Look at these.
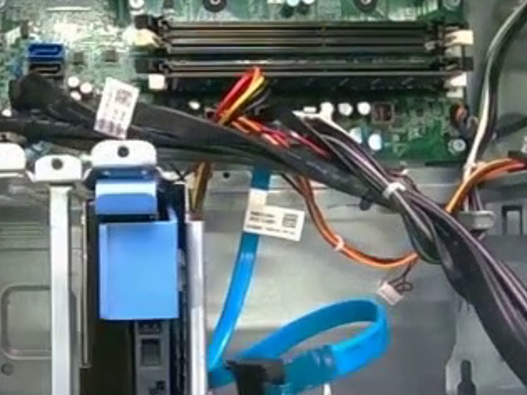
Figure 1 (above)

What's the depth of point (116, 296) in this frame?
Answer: 6.9 in
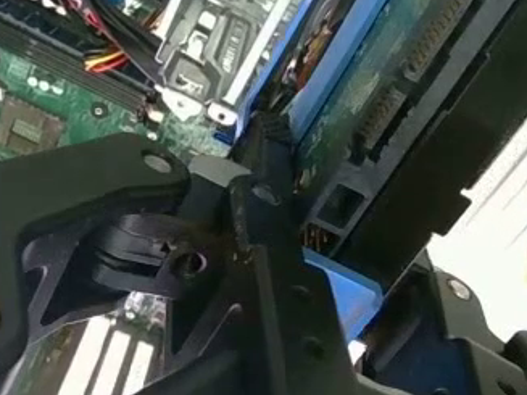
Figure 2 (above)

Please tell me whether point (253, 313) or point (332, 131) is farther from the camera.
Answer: point (332, 131)
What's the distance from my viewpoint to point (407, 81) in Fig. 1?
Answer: 12.8 in
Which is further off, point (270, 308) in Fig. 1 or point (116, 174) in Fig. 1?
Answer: point (270, 308) in Fig. 1
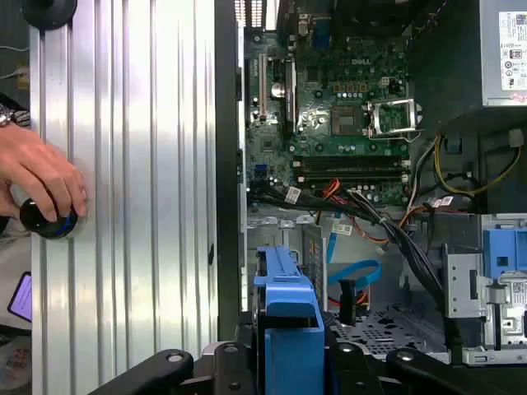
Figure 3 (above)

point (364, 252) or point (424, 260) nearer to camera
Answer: point (424, 260)
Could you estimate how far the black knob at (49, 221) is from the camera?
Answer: 16.2 in
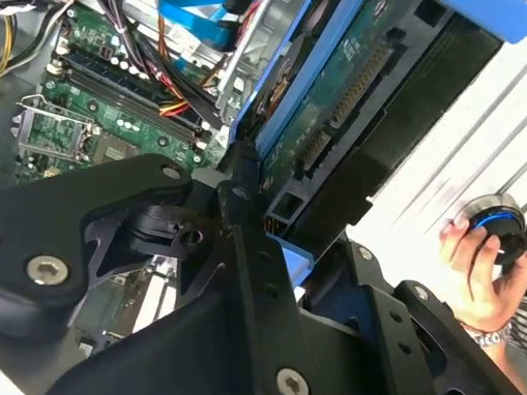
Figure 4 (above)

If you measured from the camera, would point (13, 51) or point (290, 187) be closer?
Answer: point (290, 187)
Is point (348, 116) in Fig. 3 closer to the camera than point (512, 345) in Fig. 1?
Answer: no
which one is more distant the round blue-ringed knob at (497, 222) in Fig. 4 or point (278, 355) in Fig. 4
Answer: the round blue-ringed knob at (497, 222) in Fig. 4
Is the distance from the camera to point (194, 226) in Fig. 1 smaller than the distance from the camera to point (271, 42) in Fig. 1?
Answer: yes
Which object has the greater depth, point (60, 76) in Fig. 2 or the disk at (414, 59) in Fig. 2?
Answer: point (60, 76) in Fig. 2
